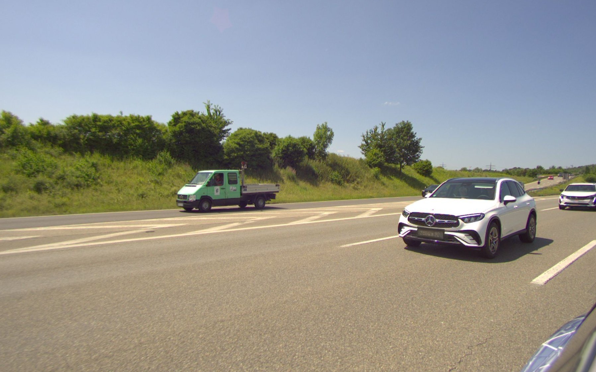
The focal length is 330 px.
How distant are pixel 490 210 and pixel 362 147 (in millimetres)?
46604

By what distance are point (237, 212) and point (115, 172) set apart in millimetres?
12048

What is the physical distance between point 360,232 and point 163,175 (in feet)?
62.0

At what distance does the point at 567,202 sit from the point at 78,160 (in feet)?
101

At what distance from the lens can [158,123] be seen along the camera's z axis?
2807 cm

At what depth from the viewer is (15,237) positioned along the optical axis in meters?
8.26

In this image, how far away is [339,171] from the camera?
4020 cm

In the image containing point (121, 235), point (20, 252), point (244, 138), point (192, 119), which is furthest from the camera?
point (244, 138)

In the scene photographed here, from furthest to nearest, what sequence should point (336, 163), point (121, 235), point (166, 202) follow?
point (336, 163), point (166, 202), point (121, 235)

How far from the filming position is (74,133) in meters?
23.0

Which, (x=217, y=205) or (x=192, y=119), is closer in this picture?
(x=217, y=205)

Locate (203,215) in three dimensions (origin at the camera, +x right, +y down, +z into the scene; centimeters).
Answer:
(-401, 123, 1399)

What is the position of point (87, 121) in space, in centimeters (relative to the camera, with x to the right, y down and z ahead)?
(-1567, -461, 2407)

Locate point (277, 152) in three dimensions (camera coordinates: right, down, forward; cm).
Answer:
(-221, -344, 3480)

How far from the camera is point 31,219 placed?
12.3 m

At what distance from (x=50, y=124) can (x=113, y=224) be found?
16.7 metres

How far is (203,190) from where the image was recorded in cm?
1612

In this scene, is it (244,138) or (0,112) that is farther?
(244,138)

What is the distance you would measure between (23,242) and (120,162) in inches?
686

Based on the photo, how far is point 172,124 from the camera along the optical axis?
28724 millimetres

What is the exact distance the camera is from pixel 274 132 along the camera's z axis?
3768 centimetres

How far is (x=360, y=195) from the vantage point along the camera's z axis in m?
33.3
